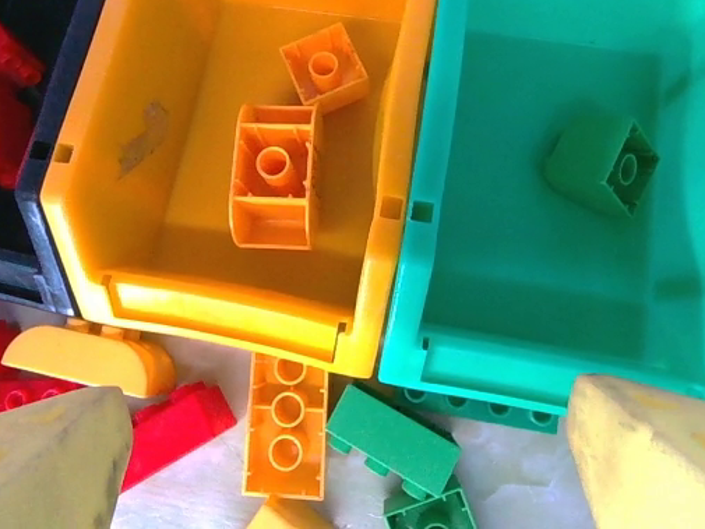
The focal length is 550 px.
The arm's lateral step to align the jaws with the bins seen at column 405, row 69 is 21 mm right.
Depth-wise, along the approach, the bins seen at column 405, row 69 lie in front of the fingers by 117 mm.
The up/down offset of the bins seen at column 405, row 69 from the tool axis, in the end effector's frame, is 33 mm up.
